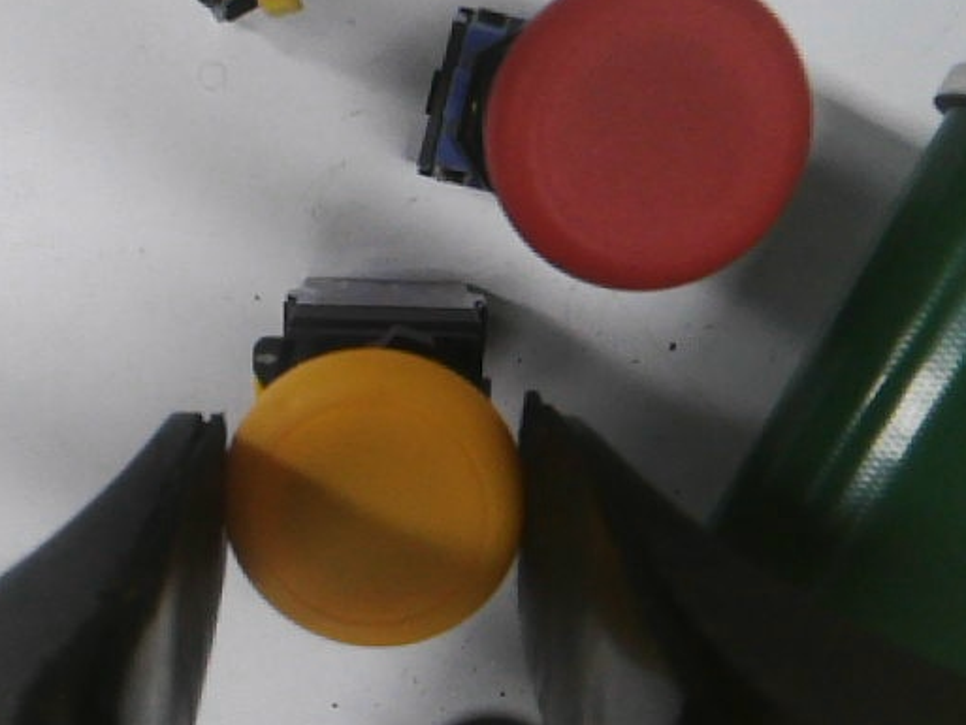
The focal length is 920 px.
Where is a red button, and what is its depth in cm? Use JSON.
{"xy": [648, 117], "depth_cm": 10.6}
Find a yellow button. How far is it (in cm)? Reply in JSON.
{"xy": [373, 509], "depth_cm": 11.7}
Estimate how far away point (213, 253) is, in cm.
18.2
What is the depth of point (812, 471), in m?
0.127
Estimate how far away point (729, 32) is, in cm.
10.5
